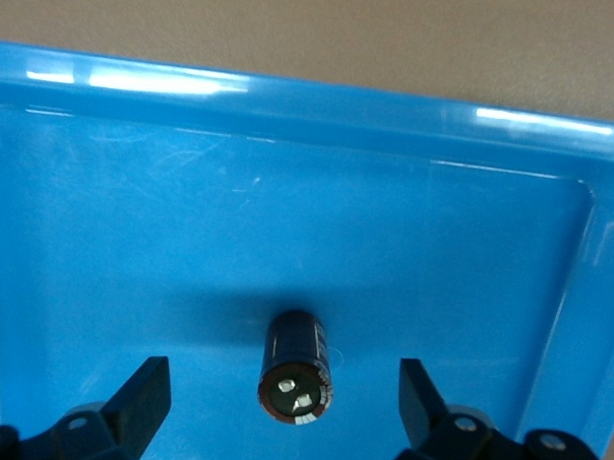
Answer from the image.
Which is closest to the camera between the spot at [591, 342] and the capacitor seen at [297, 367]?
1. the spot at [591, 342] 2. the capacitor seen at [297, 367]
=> 2
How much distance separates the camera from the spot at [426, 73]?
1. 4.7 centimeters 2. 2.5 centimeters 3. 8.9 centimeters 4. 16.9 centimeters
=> 4
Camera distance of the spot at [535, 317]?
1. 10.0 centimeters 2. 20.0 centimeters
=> 2
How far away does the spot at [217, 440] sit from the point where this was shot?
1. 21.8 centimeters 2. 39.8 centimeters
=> 1
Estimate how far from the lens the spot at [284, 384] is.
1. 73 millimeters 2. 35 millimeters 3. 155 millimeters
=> 3
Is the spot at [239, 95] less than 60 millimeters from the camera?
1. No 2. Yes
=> 1
